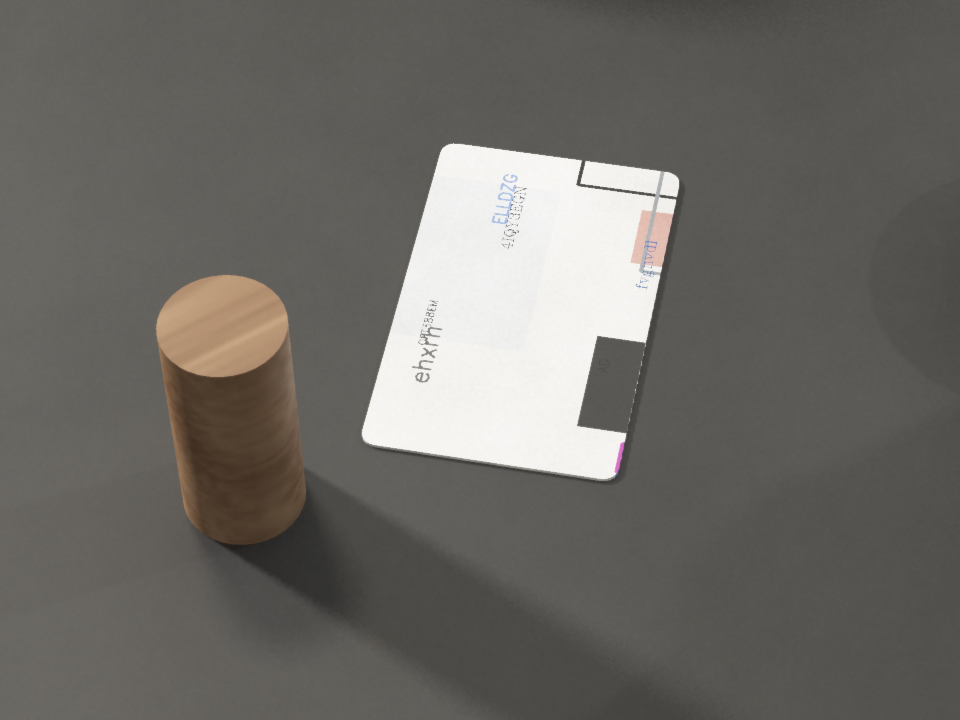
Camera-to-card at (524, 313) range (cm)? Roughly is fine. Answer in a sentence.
Looking through the camera, the card at (524, 313) is about 65 cm away.
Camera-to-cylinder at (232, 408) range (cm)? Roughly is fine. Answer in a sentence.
Looking through the camera, the cylinder at (232, 408) is about 58 cm away.
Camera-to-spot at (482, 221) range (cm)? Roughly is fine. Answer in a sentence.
Looking through the camera, the spot at (482, 221) is about 66 cm away.
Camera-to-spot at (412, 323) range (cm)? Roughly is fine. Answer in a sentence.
Looking through the camera, the spot at (412, 323) is about 65 cm away.
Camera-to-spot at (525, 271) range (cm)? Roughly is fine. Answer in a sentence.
Looking through the camera, the spot at (525, 271) is about 65 cm away.
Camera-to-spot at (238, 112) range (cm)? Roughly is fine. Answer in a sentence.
Looking through the camera, the spot at (238, 112) is about 69 cm away.
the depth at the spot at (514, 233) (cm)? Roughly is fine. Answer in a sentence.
The camera sees the spot at (514, 233) at a depth of 66 cm.
